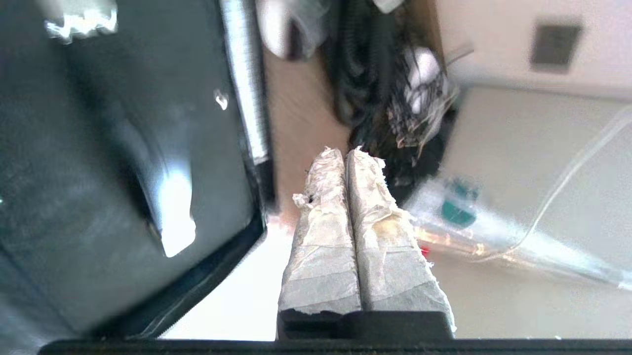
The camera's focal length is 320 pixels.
What's the distance from my viewpoint to pixel (159, 266)? Answer in mm. -> 246mm.
Pick the nearer of pixel (262, 149) and pixel (52, 143). -> Pixel (52, 143).
Camera distance of pixel (215, 91)? Answer in mm. -> 237mm.
If I'm looking through this camera, how far away is pixel (162, 65)? Answer in mm. -> 200mm.
Would you say pixel (137, 27) sits under 100mm away from the camera? -> No.
Compute the depth of pixel (347, 111) in camera coordinates. Answer in mm. -> 685mm.
